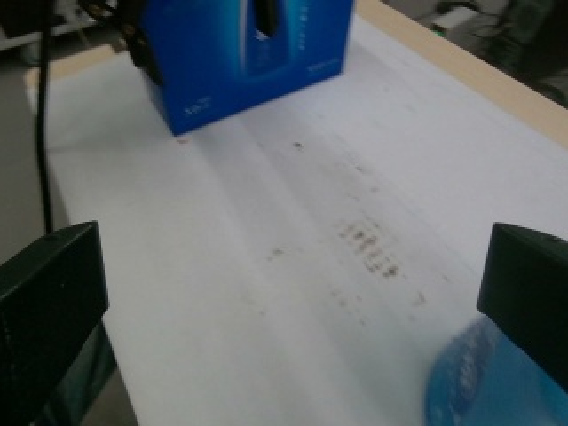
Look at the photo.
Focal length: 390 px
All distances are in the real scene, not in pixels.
Q: distance between the spot at (192,279) and the spot at (474,66)?
It's about 18.6 inches.
Is the spot at (474,66) in excess of 50 inches from the lens? Answer yes or no.
No
Tell me how far into the scene the spot at (192,279) sits, measured from the camera.
13.5 inches from the camera.
Of the spot at (2,68) and the spot at (155,112), is the latter farther from the camera? Answer yes or no.
No
the depth at the spot at (513,396)?
Around 7.2 inches.
Is the spot at (359,169) less than 10 inches away from where the picture was taken? Answer yes or no.
No
Quick one: depth of the spot at (190,338)?
It's 12.3 inches away.
